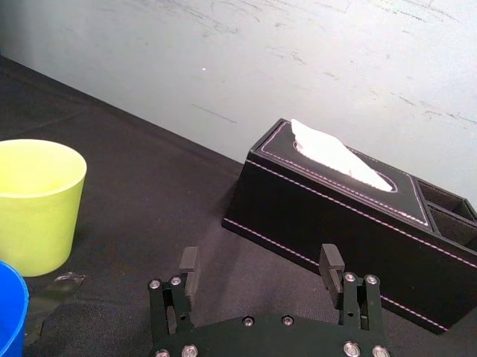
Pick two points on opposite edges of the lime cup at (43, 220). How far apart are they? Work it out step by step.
Physical span ~ 9.7 cm
Edges: (43, 140), (43, 274)
Span in the image = 274 - 140 = 134 px
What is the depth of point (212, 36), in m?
0.627
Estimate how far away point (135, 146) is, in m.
0.390
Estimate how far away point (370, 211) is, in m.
0.249
